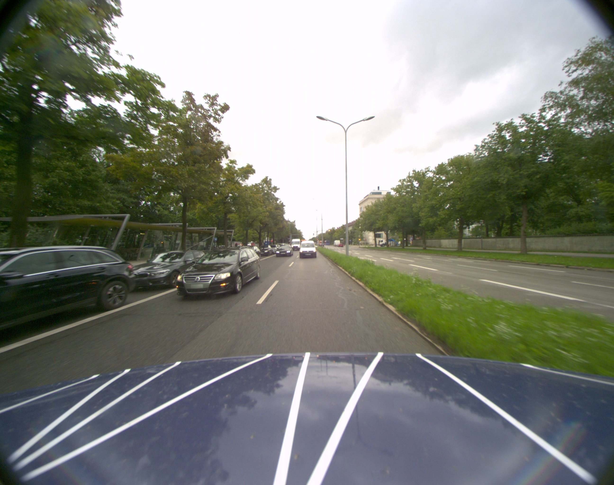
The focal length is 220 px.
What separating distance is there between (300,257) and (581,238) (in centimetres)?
3108

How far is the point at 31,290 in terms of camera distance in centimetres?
389

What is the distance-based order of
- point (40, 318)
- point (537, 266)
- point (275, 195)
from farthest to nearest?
point (275, 195)
point (537, 266)
point (40, 318)

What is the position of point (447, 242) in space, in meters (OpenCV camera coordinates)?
(29.90, -0.60, 46.25)

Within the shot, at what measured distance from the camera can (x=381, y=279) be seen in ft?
24.7

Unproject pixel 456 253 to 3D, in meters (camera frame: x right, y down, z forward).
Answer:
(17.19, 1.02, 25.07)

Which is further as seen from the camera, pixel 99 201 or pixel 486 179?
pixel 99 201

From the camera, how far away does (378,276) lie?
26.4 feet

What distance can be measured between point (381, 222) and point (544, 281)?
35.1 meters

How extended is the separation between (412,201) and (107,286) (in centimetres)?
3837

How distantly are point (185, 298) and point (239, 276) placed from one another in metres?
1.65

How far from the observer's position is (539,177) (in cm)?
1690

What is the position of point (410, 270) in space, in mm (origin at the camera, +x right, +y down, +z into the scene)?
(5685, 1438, 11994)

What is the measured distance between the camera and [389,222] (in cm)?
3870

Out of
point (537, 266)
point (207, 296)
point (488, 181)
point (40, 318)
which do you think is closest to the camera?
point (40, 318)

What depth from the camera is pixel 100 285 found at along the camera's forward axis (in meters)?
5.19

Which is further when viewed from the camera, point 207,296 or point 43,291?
point 207,296

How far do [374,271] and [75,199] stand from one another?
91.0 ft

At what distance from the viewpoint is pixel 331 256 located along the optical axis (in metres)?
19.6

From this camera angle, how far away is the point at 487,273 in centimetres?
1102

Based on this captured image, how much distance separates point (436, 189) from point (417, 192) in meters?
10.8

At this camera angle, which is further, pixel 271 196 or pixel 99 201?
pixel 271 196

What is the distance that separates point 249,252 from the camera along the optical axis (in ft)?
30.3
